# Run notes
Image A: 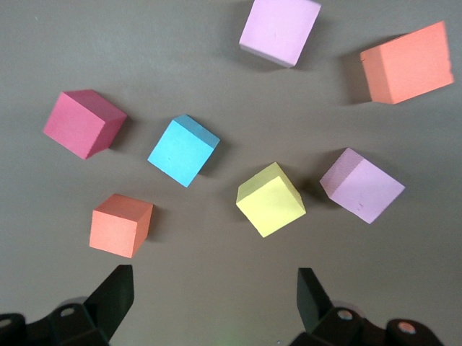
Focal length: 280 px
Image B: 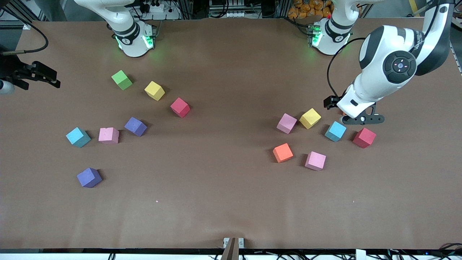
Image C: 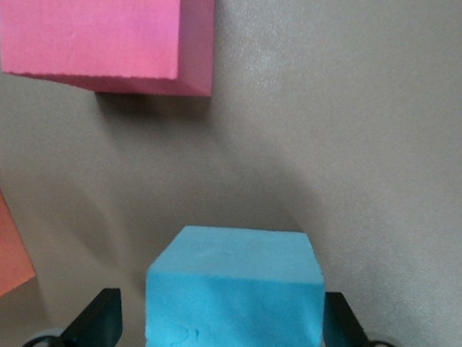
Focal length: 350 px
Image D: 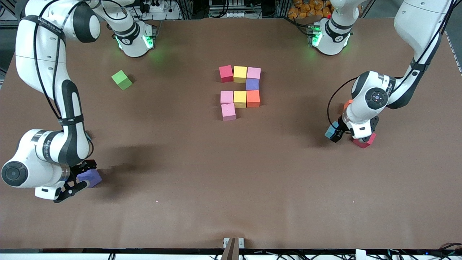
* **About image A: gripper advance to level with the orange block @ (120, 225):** 20.6 centimeters.
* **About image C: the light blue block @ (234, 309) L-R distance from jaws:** Right: 0.7 centimeters.
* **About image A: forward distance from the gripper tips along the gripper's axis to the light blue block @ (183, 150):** 17.4 centimeters.
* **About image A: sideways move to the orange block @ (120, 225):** Left: 14.0 centimeters.
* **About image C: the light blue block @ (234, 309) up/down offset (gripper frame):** Up: 2.2 centimeters.
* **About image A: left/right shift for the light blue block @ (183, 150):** Left: 4.9 centimeters.
